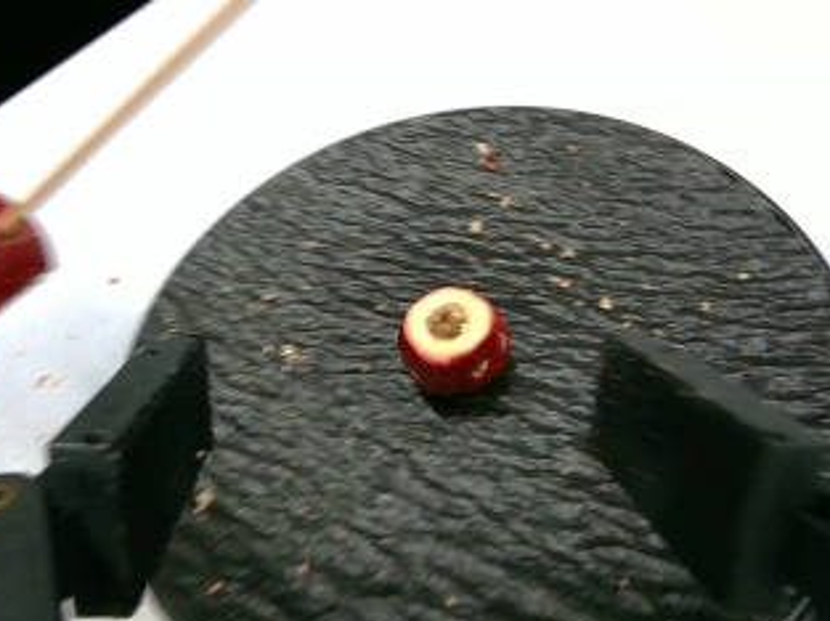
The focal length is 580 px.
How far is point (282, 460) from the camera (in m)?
0.172
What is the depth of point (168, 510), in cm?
8.1
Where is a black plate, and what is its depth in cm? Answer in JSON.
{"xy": [415, 516], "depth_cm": 15.2}
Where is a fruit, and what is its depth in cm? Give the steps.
Position in the image: (454, 338)
Edge pixels: (429, 293), (477, 388)
Apparent size = √((477 - 429)² + (388 - 293)²) = 106 px
Physical size ≈ 3.1 cm
Distance = focal length × physical size / apparent size = 580 × 3.1 / 106 = 17.0 cm
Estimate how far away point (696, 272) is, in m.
0.165
